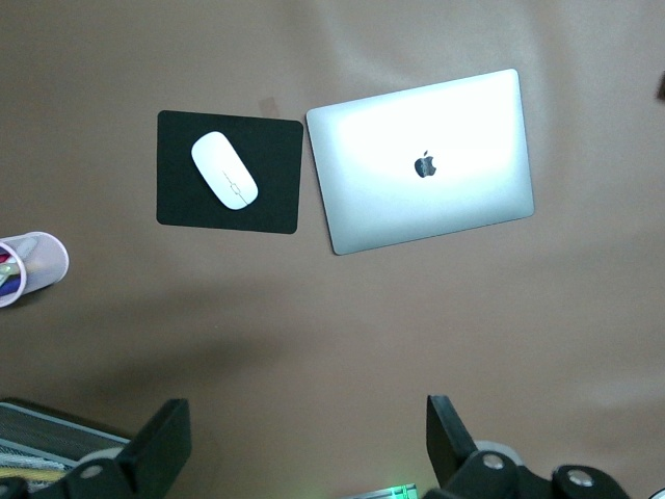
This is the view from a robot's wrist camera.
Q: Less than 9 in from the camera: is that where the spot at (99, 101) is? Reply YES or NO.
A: NO
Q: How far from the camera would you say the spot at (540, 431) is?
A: Around 26.0 in.
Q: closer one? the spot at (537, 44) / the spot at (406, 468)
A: Going with the spot at (537, 44).
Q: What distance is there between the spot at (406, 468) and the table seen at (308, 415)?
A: Around 7.5 in.
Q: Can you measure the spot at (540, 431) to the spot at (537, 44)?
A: About 23.6 in.
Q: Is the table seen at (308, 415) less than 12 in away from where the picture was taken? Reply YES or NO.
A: NO
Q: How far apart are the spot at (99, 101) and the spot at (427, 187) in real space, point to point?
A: I'd say 19.0 in.
